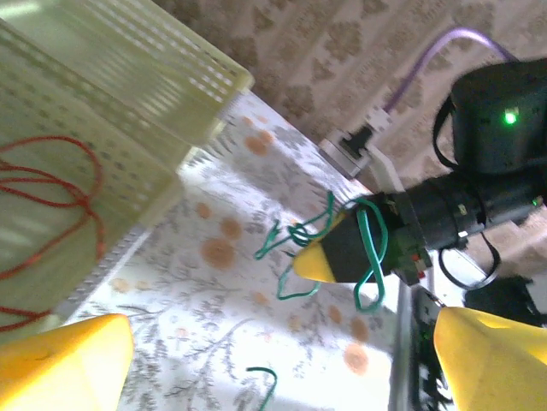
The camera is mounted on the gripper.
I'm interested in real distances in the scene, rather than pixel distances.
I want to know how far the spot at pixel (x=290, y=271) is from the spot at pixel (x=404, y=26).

42.9 cm

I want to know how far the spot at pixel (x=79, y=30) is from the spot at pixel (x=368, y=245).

47.1 cm

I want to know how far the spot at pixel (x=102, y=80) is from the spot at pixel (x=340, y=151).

33.1 cm

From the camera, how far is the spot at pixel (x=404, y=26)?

52.7 cm

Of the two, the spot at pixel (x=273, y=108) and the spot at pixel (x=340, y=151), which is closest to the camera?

The spot at pixel (x=340, y=151)

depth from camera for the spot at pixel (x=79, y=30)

44.5 cm

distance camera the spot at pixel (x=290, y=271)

40.7 cm

